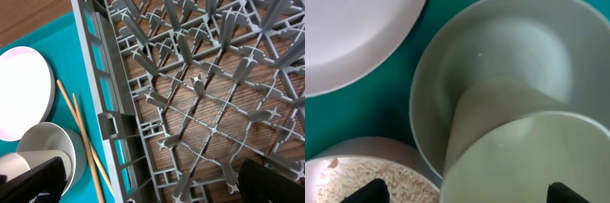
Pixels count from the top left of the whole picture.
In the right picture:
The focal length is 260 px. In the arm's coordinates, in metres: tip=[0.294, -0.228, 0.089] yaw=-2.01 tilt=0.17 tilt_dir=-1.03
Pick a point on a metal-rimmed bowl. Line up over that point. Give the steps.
Metal-rimmed bowl: at (530, 47)
Where the gripper would land: (456, 118)
Gap right in the image: about 0.047 m
Gap up in the image: about 0.045 m
Image right, in the arm's axes = (cos(yaw), sin(yaw)) = (cos(-2.01), sin(-2.01)) = (-0.425, -0.905)
Image up, in the arm's axes = (-sin(yaw), cos(yaw)) = (0.905, -0.425)
Move = gap right * image right + gap up * image up = 0.047 * (-0.425, -0.905) + 0.045 * (0.905, -0.425) = (0.021, -0.062) m
New position = tip + move = (0.294, -0.228) + (0.021, -0.062) = (0.315, -0.290) m
Distance to move = sqrt(0.021^2 + (-0.062)^2) = 0.065 m
Lined up before the move (within 0.02 m)? 0.065 >= 0.02, so no
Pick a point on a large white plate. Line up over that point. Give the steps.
Large white plate: at (311, 24)
Where the gripper would land: (456, 118)
Gap right in the image: about -0.087 m
Gap up in the image: about 0.058 m
Image right, in the arm's axes = (cos(yaw), sin(yaw)) = (cos(-2.01), sin(-2.01)) = (-0.425, -0.905)
Image up, in the arm's axes = (-sin(yaw), cos(yaw)) = (0.905, -0.425)
Move = gap right * image right + gap up * image up = -0.087 * (-0.425, -0.905) + 0.058 * (0.905, -0.425) = (0.089, 0.054) m
New position = tip + move = (0.294, -0.228) + (0.089, 0.054) = (0.383, -0.174) m
Distance to move = sqrt(0.089^2 + 0.054^2) = 0.104 m
Lined up before the move (within 0.02 m)? 0.104 >= 0.02, so no
